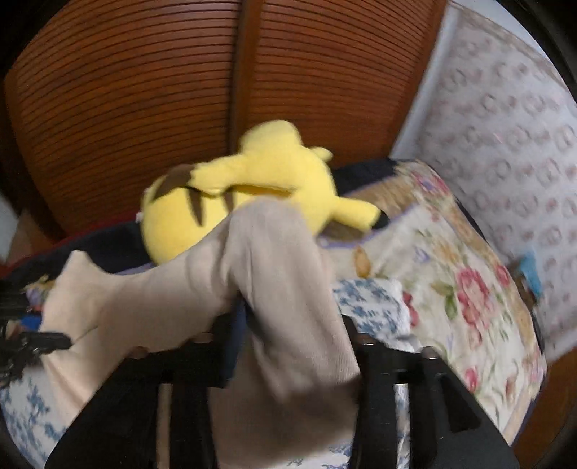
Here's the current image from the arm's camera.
Input: depth of the spot at <238, 92>
Output: Approximately 0.47 meters
Input: What's the distance from my viewpoint to the plush toy @ <259, 188>?
Output: Approximately 0.38 meters
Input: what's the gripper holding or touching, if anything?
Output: looks like a beige cloth
Input: Which is more close to camera, the spot at <338, 191> or the spot at <327, 229>?
Output: The spot at <327, 229>
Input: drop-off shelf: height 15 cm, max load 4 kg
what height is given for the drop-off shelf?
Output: 15 cm
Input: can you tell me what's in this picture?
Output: a blurry beige cloth is bunched up near dark gripper fingers, with a yellow plush toy behind it and floral bedding off to the right.
Input: Please tell me the depth of the spot at <186, 93> as seen from the camera.
Output: Approximately 0.44 meters
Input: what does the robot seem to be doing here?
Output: handling a cloth on a bed
